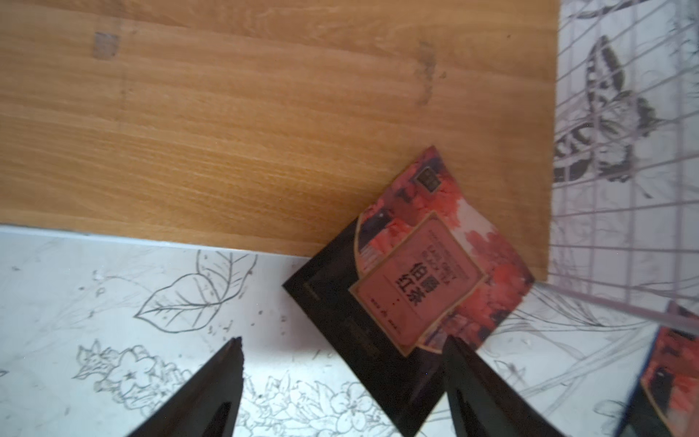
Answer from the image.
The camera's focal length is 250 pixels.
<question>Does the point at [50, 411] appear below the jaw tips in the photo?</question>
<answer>Yes.</answer>
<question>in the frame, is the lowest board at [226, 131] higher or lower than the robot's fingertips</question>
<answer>The lowest board at [226, 131] is higher in the frame.</answer>
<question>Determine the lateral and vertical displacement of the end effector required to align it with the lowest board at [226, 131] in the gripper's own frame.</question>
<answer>The sideways and vertical offset from the gripper's axis to the lowest board at [226, 131] is 53 millimetres to the left and 69 millimetres up.</answer>
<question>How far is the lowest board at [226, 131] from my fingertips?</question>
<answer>The fingertips are 101 millimetres from the lowest board at [226, 131].</answer>
